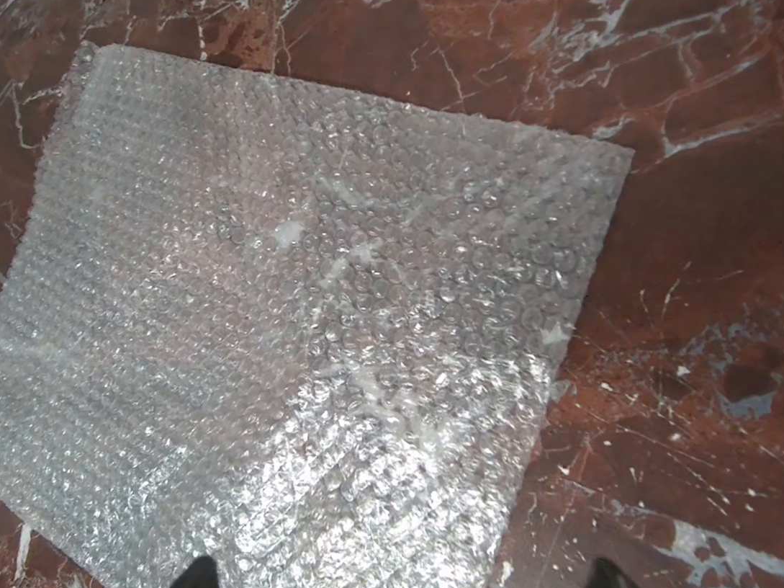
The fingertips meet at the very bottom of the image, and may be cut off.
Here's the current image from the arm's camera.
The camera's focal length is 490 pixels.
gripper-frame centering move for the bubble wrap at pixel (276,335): Left: 7.0 centimetres / down: 5.1 centimetres
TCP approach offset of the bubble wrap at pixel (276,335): 17.5 centimetres
